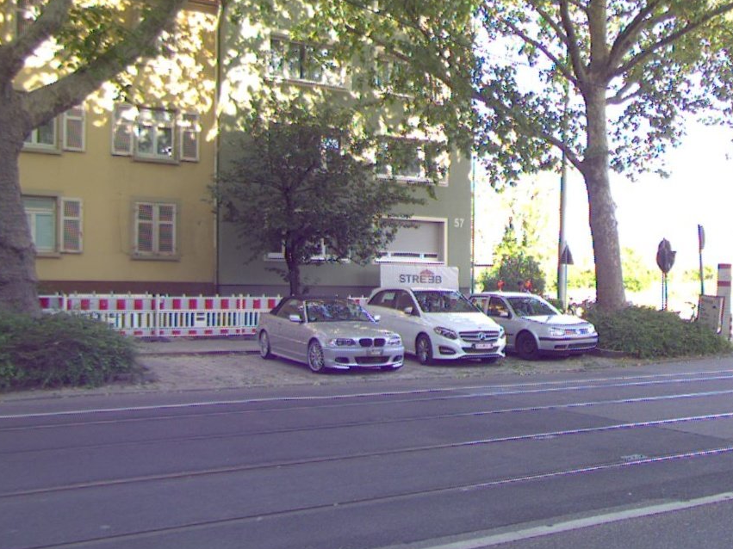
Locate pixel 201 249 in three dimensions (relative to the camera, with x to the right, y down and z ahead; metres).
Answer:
(-5.28, -0.78, 28.17)

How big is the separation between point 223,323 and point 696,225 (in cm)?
1223

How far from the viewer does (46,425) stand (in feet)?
28.2

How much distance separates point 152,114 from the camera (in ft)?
90.8

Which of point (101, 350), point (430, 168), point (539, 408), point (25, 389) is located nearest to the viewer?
point (539, 408)

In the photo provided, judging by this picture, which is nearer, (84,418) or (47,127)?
(84,418)

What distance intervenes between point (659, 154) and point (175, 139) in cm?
1513

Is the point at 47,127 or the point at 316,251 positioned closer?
the point at 47,127

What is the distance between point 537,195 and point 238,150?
39.0 meters

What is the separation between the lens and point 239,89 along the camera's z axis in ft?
92.6

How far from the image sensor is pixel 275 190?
84.3 feet

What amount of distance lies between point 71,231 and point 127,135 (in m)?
3.32

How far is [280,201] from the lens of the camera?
25.6 metres

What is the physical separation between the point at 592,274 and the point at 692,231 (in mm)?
2713

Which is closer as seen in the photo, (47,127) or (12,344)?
(12,344)

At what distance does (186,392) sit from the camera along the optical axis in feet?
37.9

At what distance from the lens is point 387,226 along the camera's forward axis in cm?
2661

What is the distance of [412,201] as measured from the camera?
3124 centimetres

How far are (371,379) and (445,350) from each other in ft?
12.9

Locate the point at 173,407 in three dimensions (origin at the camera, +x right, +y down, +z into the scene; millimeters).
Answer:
(-2186, 1464, 9980)

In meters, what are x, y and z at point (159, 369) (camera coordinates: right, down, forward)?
(-3.52, 1.57, 15.04)

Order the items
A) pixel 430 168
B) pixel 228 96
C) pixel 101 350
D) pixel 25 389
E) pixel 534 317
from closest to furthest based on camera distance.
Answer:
pixel 25 389 < pixel 101 350 < pixel 534 317 < pixel 430 168 < pixel 228 96

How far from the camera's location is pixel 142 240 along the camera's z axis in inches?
1075
